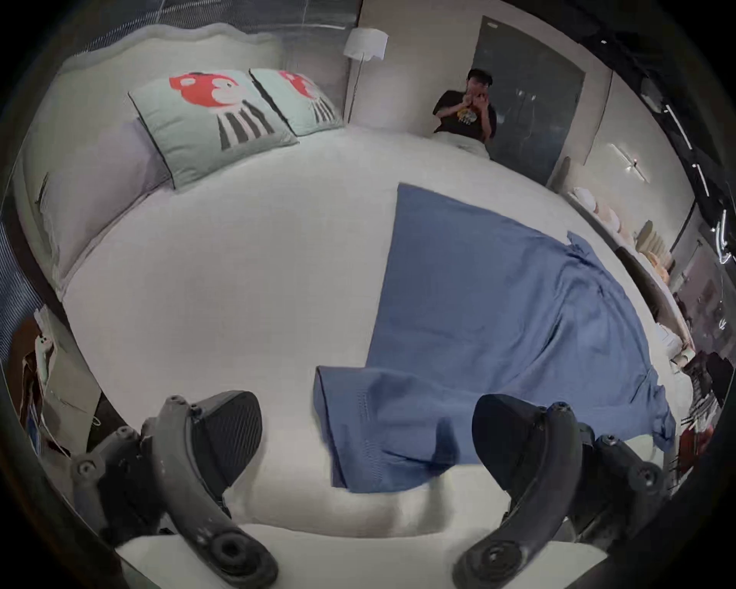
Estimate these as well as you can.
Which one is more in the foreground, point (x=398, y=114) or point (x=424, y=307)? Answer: Point (x=424, y=307).
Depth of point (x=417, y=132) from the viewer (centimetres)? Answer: 208.3cm.
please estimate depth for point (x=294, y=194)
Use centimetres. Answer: 30.6cm.
